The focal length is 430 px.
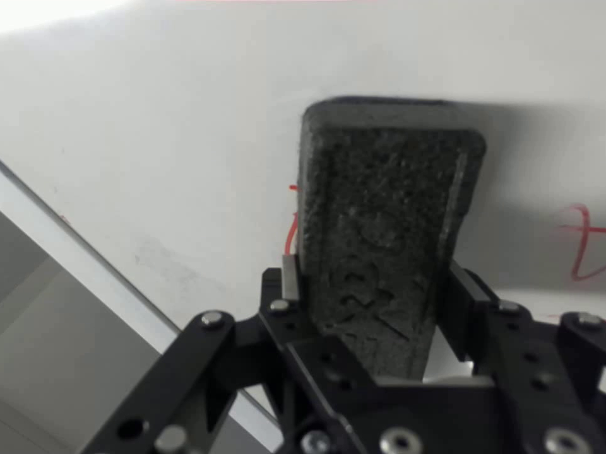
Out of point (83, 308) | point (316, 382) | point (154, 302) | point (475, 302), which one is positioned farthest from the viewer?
point (83, 308)

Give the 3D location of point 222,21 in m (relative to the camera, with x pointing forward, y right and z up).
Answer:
(0.148, -0.028, 0.071)

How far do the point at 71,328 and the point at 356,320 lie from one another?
97.2 centimetres

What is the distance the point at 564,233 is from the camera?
17.1 centimetres

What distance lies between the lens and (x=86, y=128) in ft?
0.592

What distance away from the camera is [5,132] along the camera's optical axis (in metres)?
0.187

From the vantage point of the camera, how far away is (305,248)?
140 millimetres

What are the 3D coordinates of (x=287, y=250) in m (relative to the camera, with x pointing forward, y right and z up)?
(0.199, -0.007, -0.011)

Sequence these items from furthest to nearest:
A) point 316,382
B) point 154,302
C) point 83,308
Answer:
point 83,308 > point 154,302 > point 316,382

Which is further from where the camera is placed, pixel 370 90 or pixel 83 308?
pixel 83 308

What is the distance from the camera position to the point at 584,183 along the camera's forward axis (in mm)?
159

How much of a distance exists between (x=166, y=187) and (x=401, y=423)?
0.148 metres

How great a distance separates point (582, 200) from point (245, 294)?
0.149 metres

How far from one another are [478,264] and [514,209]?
2.9 centimetres

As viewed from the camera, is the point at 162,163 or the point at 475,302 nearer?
the point at 475,302

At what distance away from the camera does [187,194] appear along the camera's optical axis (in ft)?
0.628

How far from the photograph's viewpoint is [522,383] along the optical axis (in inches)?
3.58

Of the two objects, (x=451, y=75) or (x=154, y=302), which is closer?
(x=451, y=75)

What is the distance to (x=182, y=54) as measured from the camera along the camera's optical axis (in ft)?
0.514

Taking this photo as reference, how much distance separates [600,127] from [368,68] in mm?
79

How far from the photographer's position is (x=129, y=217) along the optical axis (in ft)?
0.669

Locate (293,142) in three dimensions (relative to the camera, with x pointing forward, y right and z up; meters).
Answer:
(0.169, -0.004, 0.033)

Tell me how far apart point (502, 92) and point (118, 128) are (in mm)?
146
